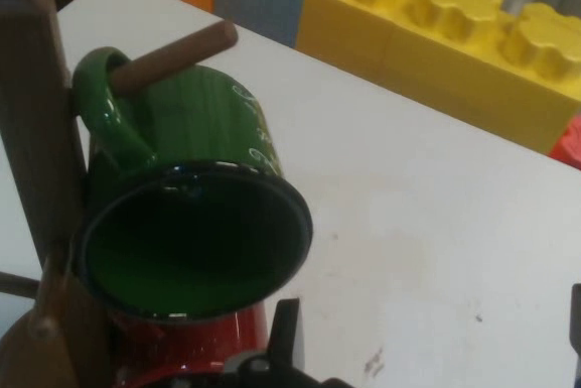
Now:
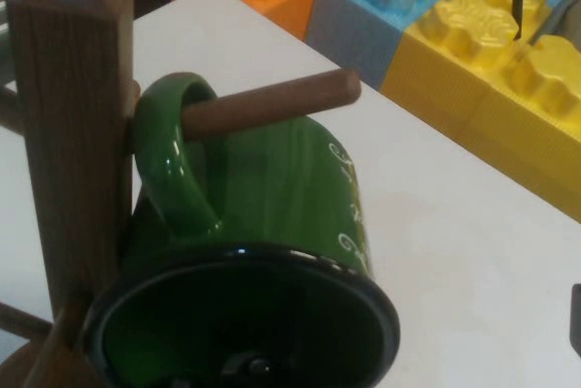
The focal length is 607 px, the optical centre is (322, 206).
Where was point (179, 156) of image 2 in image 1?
[114, 110]
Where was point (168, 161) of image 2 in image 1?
[106, 115]
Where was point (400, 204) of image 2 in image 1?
[326, 143]
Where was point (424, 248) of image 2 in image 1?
[353, 177]
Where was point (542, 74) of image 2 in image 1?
[438, 4]
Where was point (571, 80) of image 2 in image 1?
[465, 4]
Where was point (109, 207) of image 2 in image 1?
[68, 162]
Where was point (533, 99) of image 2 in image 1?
[435, 29]
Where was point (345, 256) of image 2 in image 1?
[258, 163]
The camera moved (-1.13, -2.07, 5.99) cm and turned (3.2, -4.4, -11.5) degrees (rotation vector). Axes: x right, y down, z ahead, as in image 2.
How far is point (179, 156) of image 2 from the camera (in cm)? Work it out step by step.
In image 1: (114, 110)
Lens distortion: small
Corrected for the turn = (114, 110) rotated by (-3.2, 4.4, 11.5) degrees = (185, 112)
Disparity in y = 112 − 156 = -44 px
Pixels from centre = 112 − 206 = -94 px
Depth = (focal length × move down − pixels from centre × move ahead) ÷ disparity = (607 × (-2.07) − (-94) × 5.99) ÷ (-44) = (-1256.49 − (-563.06)) ÷ (-44) = -693.43 ÷ (-44) = 15.8 cm
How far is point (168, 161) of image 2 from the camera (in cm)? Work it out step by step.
In image 1: (106, 115)
Lens distortion: small
Corrected for the turn = (106, 115) rotated by (-3.2, 4.4, 11.5) degrees = (177, 116)
Disparity in y = 116 − 161 = -45 px
Pixels from centre = 116 − 206 = -90 px
Depth = (focal length × move down − pixels from centre × move ahead) ÷ disparity = (607 × (-2.07) − (-90) × 5.99) ÷ (-45) = (-1256.49 − (-539.1)) ÷ (-45) = -717.39 ÷ (-45) = 15.9 cm
